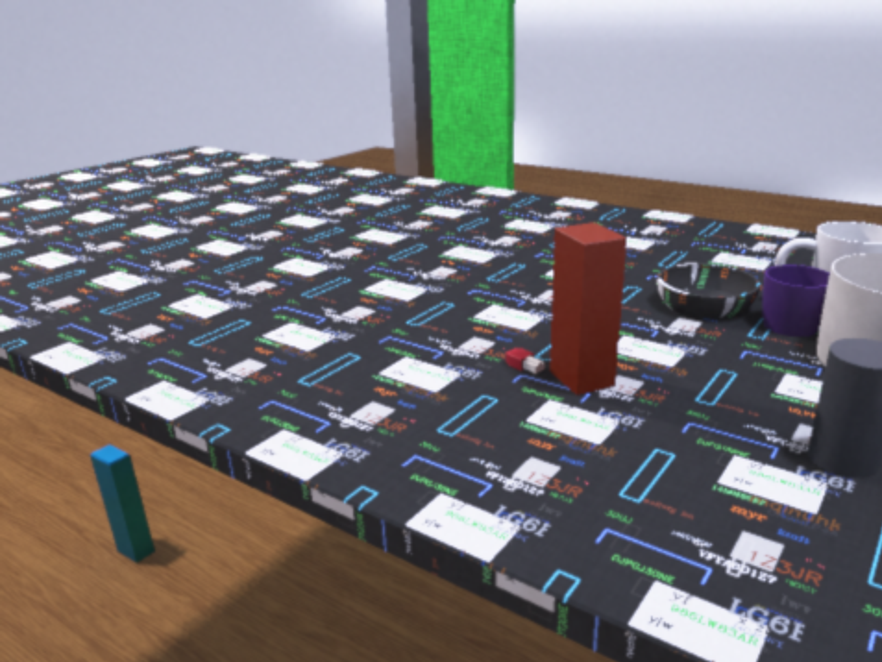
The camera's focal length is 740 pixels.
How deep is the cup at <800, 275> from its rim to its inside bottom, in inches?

2.0

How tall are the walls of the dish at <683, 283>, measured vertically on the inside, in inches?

1.0

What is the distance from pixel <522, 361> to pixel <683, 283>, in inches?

10.6

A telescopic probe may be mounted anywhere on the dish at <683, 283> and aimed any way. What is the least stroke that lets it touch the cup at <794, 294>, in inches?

0.3

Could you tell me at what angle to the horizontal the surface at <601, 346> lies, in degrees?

90

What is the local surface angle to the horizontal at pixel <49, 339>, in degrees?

0

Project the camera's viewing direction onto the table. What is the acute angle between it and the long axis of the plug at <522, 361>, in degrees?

39

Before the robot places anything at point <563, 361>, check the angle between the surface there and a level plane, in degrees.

90

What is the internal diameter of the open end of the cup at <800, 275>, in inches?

2.4

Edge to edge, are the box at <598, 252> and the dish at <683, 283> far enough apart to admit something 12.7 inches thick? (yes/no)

No

